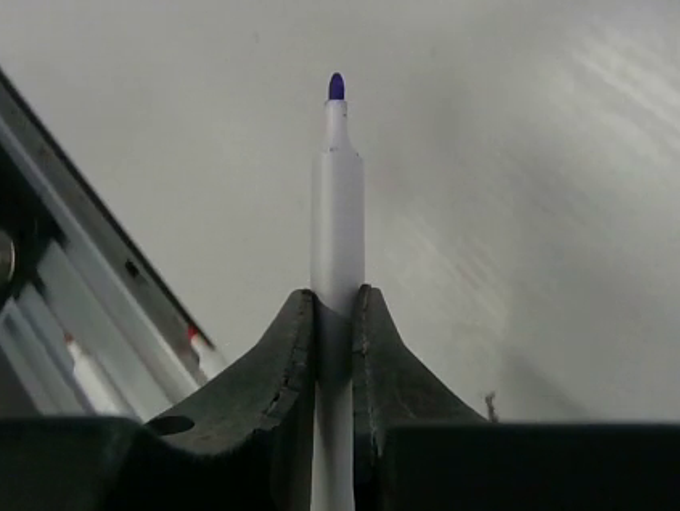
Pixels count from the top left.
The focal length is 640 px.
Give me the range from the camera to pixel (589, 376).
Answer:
About 19.3 cm.
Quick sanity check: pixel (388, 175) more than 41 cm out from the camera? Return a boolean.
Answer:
False
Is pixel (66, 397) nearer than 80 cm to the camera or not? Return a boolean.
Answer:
True
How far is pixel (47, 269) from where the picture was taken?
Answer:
The camera is 32.9 cm from pixel (47, 269).
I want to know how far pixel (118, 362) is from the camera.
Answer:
Around 30.0 cm.
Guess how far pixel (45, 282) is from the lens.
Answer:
About 33.0 cm from the camera.
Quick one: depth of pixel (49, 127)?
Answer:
Roughly 33.2 cm.
